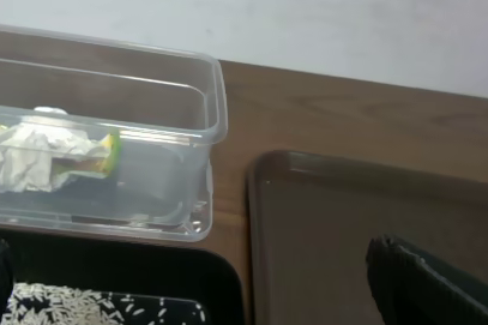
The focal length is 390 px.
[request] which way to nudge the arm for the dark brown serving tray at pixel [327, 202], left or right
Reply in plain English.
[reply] Relative to the gripper, the dark brown serving tray is on the right.
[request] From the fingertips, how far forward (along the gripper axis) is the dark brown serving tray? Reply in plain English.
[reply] For the fingertips to be even with the dark brown serving tray, the arm must advance 222 millimetres.
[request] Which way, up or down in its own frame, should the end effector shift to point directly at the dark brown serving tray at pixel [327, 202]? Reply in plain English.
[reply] For pointing at the dark brown serving tray at pixel [327, 202], the required vertical shift in the gripper's frame is down.
